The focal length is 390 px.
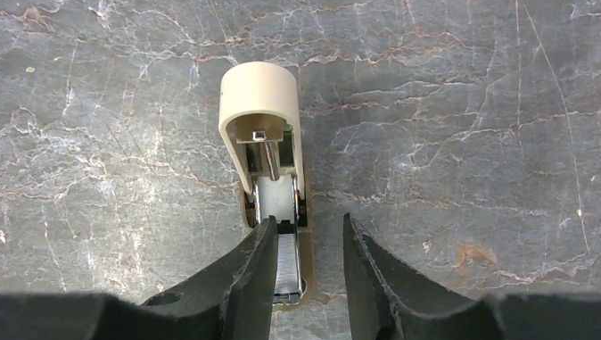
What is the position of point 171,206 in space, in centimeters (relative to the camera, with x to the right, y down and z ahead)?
(-5.7, 1.6, 17.2)

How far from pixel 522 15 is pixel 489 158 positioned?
6.3 centimetres

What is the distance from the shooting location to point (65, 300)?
0.112ft

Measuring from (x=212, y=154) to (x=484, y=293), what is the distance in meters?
0.140

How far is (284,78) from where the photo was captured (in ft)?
0.337

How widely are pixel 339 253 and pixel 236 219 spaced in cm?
4.9

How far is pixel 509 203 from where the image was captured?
0.171 metres

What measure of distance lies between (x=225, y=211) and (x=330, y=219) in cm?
4.7

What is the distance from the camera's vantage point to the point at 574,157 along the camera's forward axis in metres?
0.169

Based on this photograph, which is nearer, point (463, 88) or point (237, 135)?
point (237, 135)

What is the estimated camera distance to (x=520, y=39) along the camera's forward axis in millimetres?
166

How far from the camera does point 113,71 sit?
0.167 m

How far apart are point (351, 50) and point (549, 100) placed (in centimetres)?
9.1

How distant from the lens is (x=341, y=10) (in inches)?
6.49

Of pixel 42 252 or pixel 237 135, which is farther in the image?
pixel 42 252

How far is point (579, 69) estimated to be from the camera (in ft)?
0.546

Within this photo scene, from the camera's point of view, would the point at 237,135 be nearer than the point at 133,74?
Yes

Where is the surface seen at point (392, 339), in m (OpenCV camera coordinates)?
(0.015, 0.027, 0.059)

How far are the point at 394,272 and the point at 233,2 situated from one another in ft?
0.430

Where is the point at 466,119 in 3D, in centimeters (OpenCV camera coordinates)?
(7.4, -2.2, 16.8)

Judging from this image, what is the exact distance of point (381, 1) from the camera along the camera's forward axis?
0.165 meters
